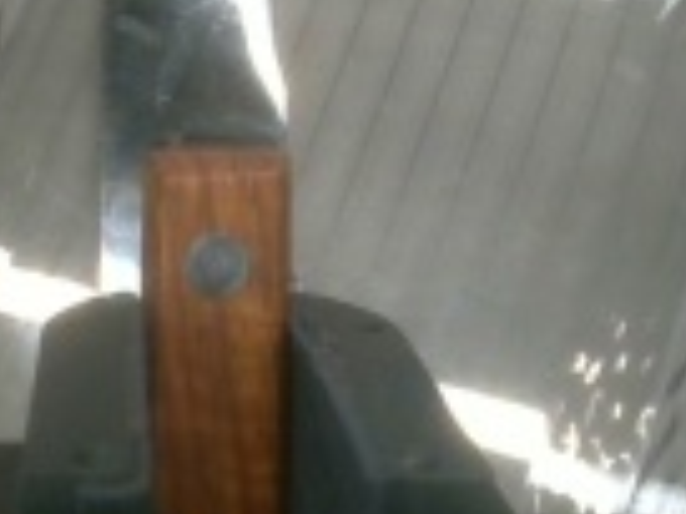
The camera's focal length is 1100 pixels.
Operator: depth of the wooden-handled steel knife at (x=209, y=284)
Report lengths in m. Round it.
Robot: 0.08 meters
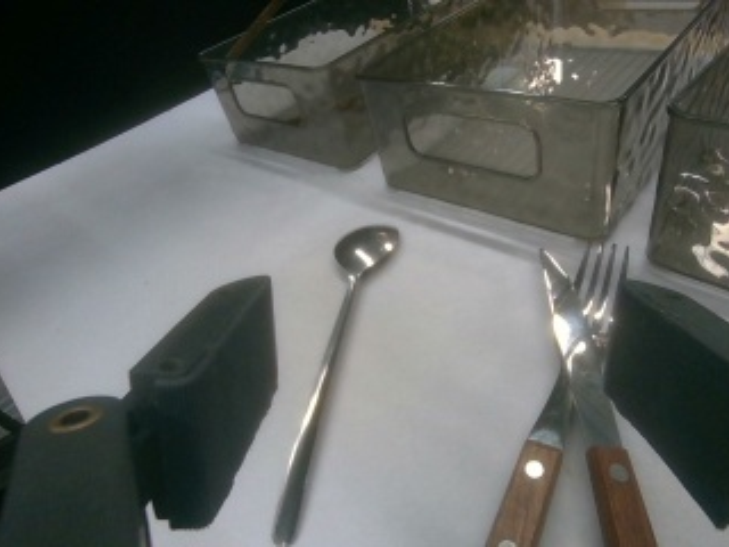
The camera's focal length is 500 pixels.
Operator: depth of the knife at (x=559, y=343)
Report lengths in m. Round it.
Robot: 0.20 meters
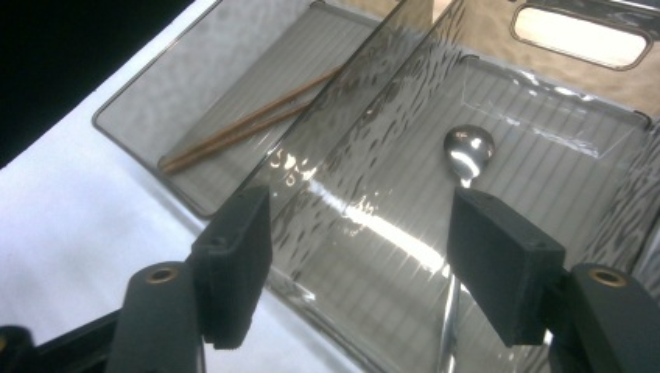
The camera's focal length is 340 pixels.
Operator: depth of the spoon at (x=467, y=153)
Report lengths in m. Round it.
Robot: 0.26 meters
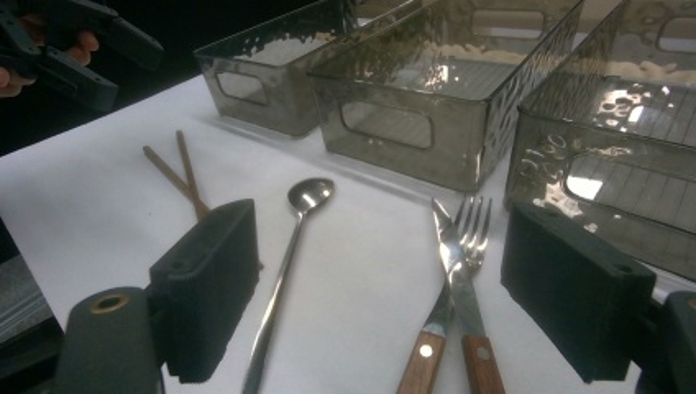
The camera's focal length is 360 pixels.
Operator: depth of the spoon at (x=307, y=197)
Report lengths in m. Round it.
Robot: 0.29 meters
